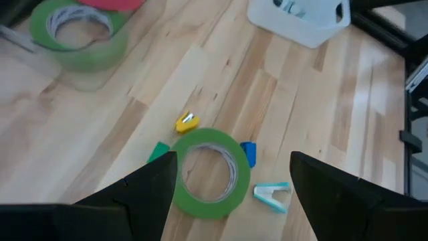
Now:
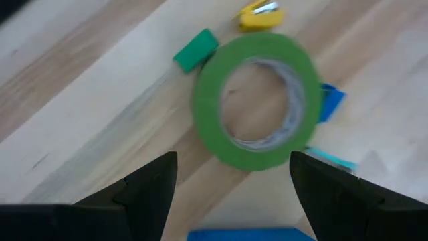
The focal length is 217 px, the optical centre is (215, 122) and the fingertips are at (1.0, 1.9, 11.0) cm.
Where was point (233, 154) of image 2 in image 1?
[208, 210]
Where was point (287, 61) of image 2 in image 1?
[214, 140]
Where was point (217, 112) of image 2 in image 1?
[184, 186]
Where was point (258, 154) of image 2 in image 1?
[224, 201]
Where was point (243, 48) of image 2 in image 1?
[184, 143]
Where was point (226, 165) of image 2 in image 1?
[207, 221]
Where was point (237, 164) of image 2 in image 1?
[214, 215]
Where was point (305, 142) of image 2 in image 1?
[249, 183]
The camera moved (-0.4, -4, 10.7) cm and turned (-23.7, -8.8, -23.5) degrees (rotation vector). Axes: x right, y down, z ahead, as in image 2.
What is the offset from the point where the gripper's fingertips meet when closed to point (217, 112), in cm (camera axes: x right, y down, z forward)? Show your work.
Same point in image 1: (184, 186)
Lens distortion: small
Without the rotation = (184, 186) rotated by (23.7, 8.8, 23.5) degrees = (213, 86)
Disparity in y = 86 - 112 = -26 px
Pixels from centre = 86 - 122 = -36 px
Depth = (focal length * move down - pixels from centre * move ahead) / disparity = (217 * (-4) - (-36) * 10.7) / (-26) = (-868 - (-385.2)) / (-26) = -482.8 / (-26) = 18.6 cm
Right of the camera = (x - centre x) * depth / focal length = (217 - 215) * 18.6 / 217 = 0.2 cm
Down from the camera = (y - centre y) * depth / focal length = (112 - 122) * 18.6 / 217 = -0.9 cm
Offset = (right, down, depth) - fingertips = (0.2, -0.9, 18.6) - (1.0, 1.9, 11.0) = (-0.8, -2.8, 7.6) cm
Would closing now pinch that exact spot? no
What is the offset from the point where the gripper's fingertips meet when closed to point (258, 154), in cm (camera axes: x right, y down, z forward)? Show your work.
Same point in image 1: (224, 201)
Lens distortion: small
Without the rotation = (224, 201) rotated by (23.7, 8.8, 23.5) degrees = (243, 114)
Disparity in y = 114 - 154 = -40 px
Pixels from centre = 114 - 122 = -8 px
Depth = (focal length * move down - pixels from centre * move ahead) / disparity = (217 * (-4) - (-8) * 10.7) / (-40) = (-868 - (-85.6)) / (-40) = -782.4 / (-40) = 19.6 cm
Right of the camera = (x - centre x) * depth / focal length = (258 - 215) * 19.6 / 217 = 3.9 cm
Down from the camera = (y - centre y) * depth / focal length = (154 - 122) * 19.6 / 217 = 2.9 cm
Offset = (right, down, depth) - fingertips = (3.9, 2.9, 19.6) - (1.0, 1.9, 11.0) = (2.9, 1.0, 8.6) cm
Would closing now pinch that exact spot? no
